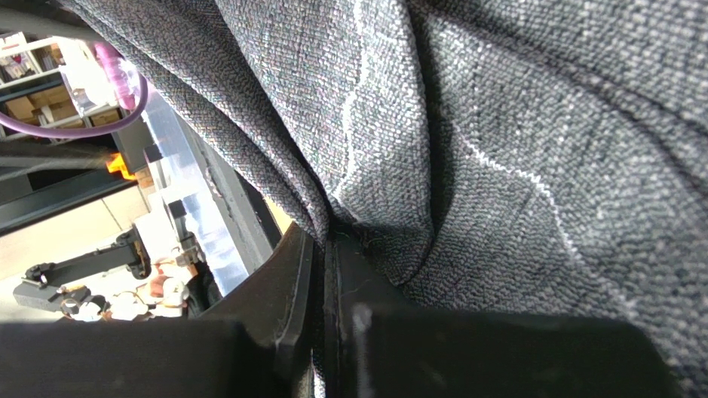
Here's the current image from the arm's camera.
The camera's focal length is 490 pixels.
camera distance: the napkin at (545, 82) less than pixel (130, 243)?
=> yes
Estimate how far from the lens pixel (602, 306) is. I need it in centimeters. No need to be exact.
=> 8
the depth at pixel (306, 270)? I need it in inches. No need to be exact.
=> 4
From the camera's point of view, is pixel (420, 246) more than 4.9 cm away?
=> yes
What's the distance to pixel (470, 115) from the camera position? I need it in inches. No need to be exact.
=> 3
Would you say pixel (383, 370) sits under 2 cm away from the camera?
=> no
